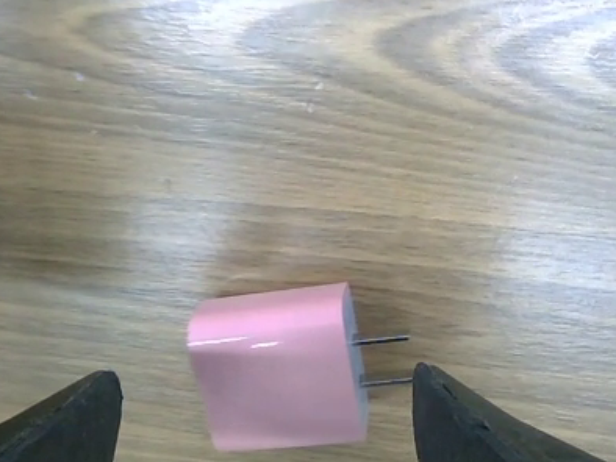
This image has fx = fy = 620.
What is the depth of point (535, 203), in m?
0.16
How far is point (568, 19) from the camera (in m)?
0.15
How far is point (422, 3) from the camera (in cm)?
15.3
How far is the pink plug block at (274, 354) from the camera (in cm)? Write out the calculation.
Physical span ~ 4.2 cm
Edges: (267, 294), (286, 447)
Apparent span = sqrt((286 - 267)**2 + (447 - 294)**2) = 154 px
Depth = focal length * physical span / apparent span = 620 * 4.2 / 154 = 16.9 cm
